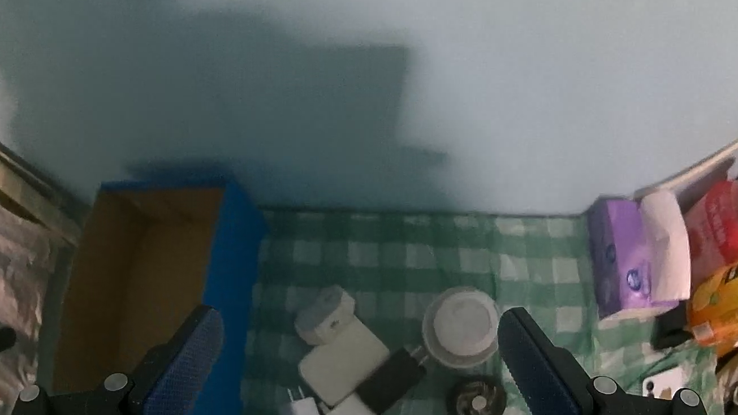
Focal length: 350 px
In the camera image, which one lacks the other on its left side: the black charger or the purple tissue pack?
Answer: The black charger.
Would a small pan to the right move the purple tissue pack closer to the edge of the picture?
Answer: No.
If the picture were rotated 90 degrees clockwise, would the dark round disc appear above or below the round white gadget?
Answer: Below.
